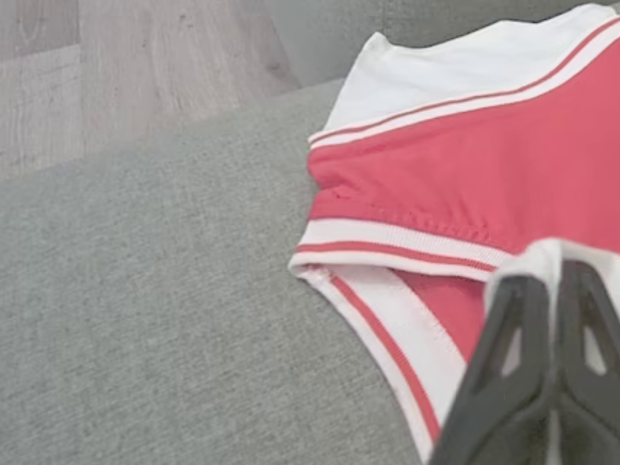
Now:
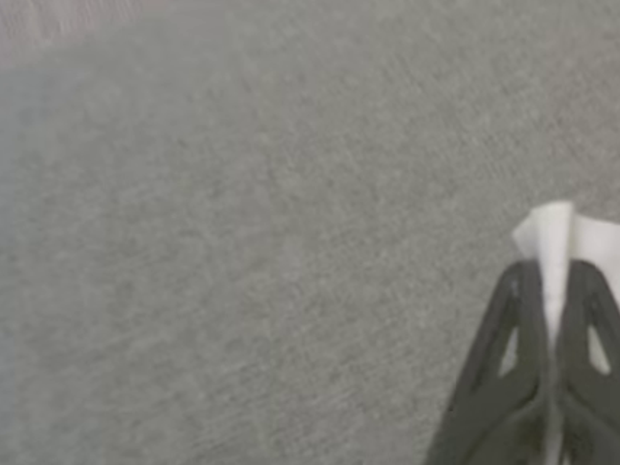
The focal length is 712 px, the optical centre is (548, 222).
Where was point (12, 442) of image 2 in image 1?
[266, 195]
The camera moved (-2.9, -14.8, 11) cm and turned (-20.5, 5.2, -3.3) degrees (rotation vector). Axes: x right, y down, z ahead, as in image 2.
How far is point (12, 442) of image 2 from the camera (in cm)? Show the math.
Match in image 1: (266, 195)
Lens distortion: too large to triangulate
Estimated depth ~ 12.5 cm
